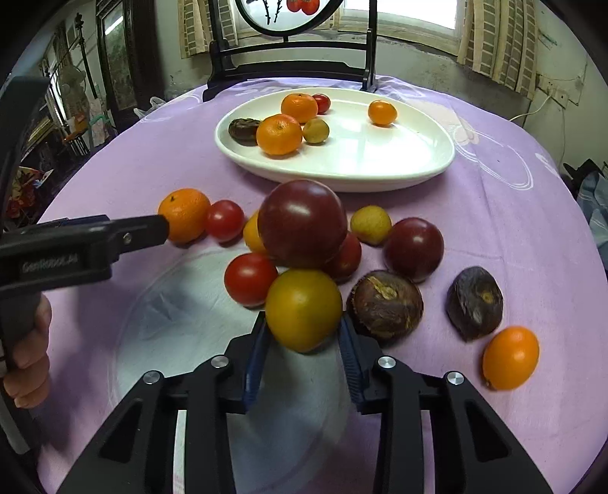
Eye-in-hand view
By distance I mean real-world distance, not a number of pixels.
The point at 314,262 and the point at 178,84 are 1.68m apart.
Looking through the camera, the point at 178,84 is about 1.03m away.
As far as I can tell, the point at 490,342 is 0.10m from the camera.
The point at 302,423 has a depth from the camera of 0.10m.
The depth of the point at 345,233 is 0.11m.
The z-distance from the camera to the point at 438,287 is 0.14m.
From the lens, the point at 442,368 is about 0.11m away.
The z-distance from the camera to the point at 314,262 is 0.11m.
